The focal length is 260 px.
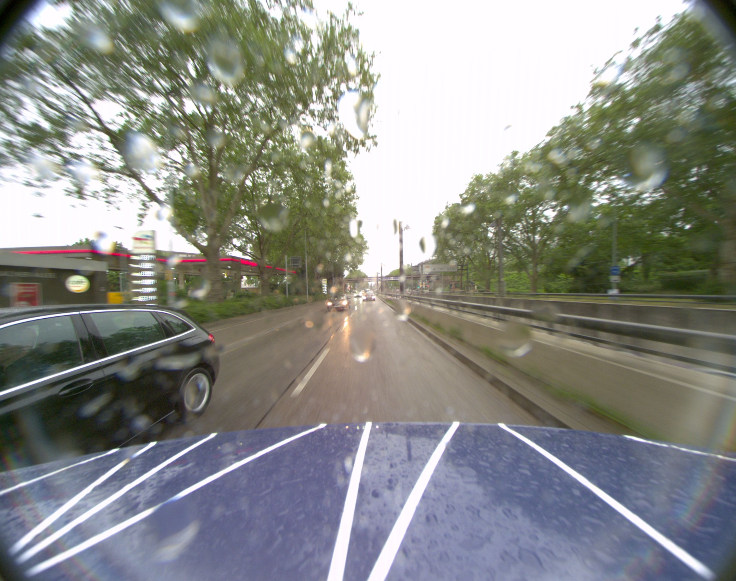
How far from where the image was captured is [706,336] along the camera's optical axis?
7768mm

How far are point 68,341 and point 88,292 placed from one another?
2628cm

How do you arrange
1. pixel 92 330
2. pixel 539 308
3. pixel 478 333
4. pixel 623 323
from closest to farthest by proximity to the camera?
pixel 92 330, pixel 478 333, pixel 623 323, pixel 539 308

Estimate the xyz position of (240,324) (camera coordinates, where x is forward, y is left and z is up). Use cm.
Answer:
(1337, 669, -159)

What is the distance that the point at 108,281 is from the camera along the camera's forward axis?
2102cm

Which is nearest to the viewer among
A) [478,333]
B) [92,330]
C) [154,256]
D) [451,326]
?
[92,330]

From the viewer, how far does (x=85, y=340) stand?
7.33 feet

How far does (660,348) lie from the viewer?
9.04 m

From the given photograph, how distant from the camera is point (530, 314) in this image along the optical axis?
16.4 meters

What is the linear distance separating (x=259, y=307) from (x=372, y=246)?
31785 mm

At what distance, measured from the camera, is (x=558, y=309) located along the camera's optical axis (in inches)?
549

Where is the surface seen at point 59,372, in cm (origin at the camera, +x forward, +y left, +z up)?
(218, 262, -67)

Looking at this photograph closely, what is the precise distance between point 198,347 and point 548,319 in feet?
55.2

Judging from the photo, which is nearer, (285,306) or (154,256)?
(154,256)

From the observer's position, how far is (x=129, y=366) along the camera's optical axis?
8.51 feet

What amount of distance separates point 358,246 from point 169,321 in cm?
4627

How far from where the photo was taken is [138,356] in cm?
279

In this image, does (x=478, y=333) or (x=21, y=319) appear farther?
(x=21, y=319)

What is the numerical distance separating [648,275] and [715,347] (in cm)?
6401

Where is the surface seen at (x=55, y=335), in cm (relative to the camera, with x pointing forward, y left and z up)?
(208, 253, -34)

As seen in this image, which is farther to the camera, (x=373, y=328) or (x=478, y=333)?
(x=373, y=328)

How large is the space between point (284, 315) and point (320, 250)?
99.5 ft

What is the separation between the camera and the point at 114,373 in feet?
7.91
